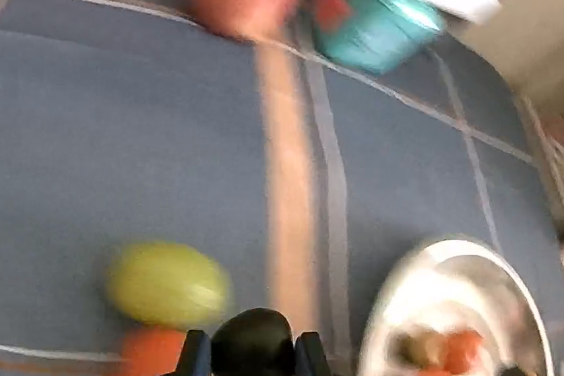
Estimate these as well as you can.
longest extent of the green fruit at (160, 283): 53 mm.
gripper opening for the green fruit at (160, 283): 36 mm.
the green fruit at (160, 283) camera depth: 165 mm.
